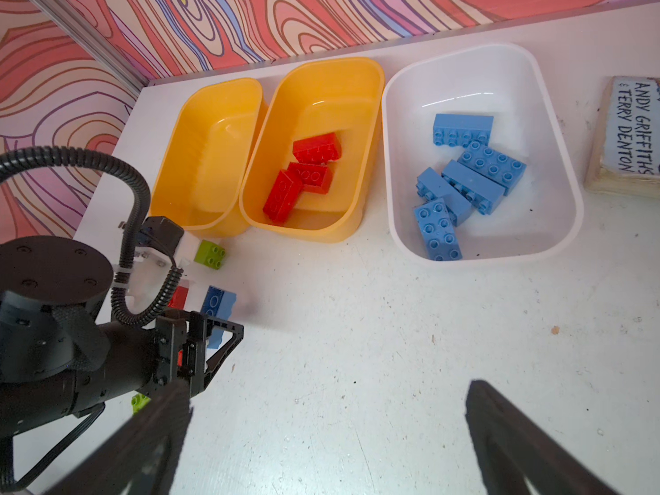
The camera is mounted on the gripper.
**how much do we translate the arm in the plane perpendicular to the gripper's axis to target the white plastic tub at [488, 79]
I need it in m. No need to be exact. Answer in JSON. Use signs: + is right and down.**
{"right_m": 0.21, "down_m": -0.07}

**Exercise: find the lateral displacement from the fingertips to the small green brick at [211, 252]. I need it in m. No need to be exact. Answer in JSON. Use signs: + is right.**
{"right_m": -0.15}

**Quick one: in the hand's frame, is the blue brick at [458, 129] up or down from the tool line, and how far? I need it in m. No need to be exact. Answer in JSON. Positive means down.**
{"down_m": -0.02}

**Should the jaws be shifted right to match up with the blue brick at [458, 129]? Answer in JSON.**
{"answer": true}

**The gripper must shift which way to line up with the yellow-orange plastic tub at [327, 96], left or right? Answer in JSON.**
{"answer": "right"}

